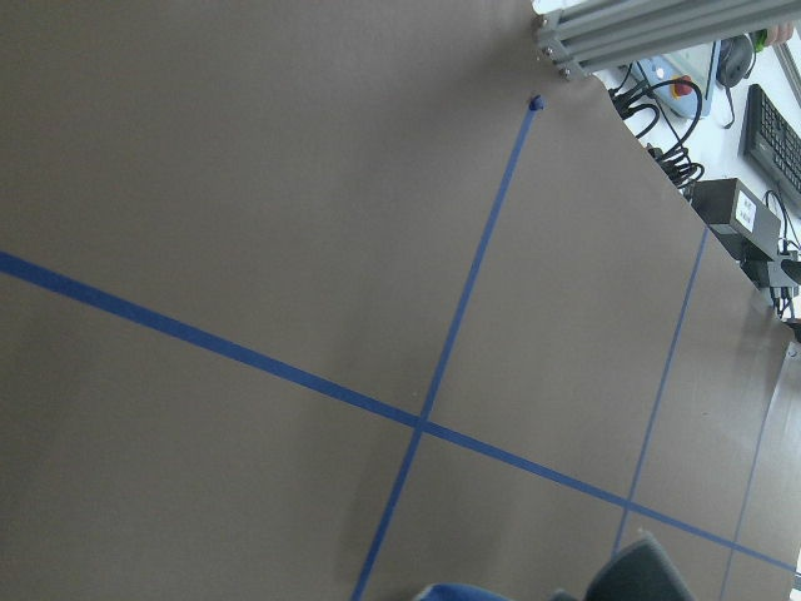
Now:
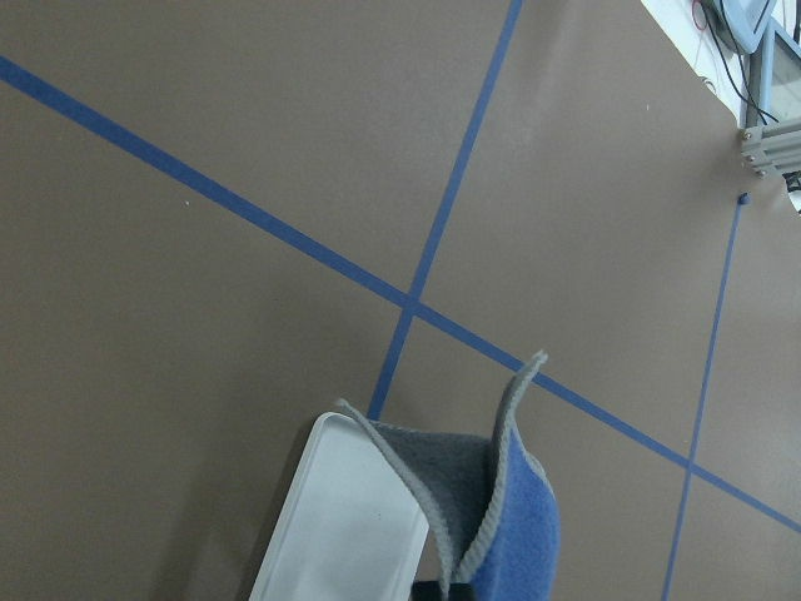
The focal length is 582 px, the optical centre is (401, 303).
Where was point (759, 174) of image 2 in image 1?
[564, 73]
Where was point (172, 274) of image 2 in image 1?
out of view
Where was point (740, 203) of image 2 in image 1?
[531, 106]
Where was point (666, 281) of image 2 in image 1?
[391, 193]
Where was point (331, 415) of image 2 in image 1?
out of view
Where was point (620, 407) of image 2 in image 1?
[293, 352]
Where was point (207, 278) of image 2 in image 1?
out of view
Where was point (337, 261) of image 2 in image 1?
out of view
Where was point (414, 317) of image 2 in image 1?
out of view
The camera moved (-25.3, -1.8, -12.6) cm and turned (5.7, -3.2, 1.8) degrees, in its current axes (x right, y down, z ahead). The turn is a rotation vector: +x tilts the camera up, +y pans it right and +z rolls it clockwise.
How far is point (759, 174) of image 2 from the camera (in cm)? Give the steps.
In image 1: (564, 73)
Lens distortion: small
With the camera's turn undone = (564, 73) rotated by (-5.7, 3.2, -1.8) degrees = (587, 129)
Disparity in x = 587 - 759 = -172 px
Pixels from centre = 587 - 401 = 186 px
Depth = (focal length * move right - pixels from centre * move ahead) / disparity = (582 * (-25.3) - 186 * (-12.6)) / (-172) = (-14724.6 - (-2343.6)) / (-172) = -12381 / (-172) = 72.0 cm
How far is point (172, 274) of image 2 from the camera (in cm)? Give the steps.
In image 1: out of view, so can't triangulate
Depth: about 30.3 cm
